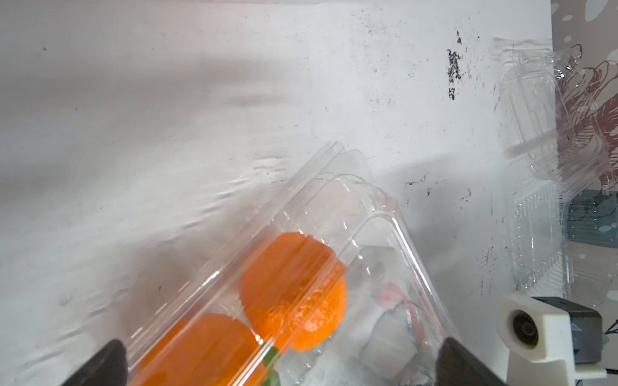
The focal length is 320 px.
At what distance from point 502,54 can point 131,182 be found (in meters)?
0.434

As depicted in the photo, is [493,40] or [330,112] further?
[493,40]

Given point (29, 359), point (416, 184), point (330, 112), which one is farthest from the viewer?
point (416, 184)

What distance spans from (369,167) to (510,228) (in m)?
0.269

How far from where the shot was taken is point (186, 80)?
0.168 meters

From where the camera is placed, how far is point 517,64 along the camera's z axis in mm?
426

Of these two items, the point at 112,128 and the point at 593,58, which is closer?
the point at 112,128

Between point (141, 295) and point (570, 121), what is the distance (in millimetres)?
663

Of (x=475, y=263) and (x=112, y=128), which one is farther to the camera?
(x=475, y=263)

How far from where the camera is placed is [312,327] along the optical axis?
6.76 inches

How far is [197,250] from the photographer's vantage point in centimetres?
17.8

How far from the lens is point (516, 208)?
0.437m

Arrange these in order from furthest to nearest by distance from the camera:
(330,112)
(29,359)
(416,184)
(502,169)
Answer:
1. (502,169)
2. (416,184)
3. (330,112)
4. (29,359)

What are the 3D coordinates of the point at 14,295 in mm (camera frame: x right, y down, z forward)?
(-127, 41, 129)

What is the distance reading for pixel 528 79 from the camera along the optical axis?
447 mm

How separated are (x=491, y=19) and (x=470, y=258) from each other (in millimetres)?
259

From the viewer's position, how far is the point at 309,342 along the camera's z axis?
17.5 centimetres

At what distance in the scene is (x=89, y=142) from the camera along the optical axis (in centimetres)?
14.2

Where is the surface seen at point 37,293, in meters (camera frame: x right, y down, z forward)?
(-0.121, 0.042, 0.134)

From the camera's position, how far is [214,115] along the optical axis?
180mm

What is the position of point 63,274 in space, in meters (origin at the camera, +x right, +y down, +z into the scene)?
(-0.113, 0.035, 0.139)

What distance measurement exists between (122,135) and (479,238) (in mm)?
373

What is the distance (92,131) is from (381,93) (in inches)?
8.39
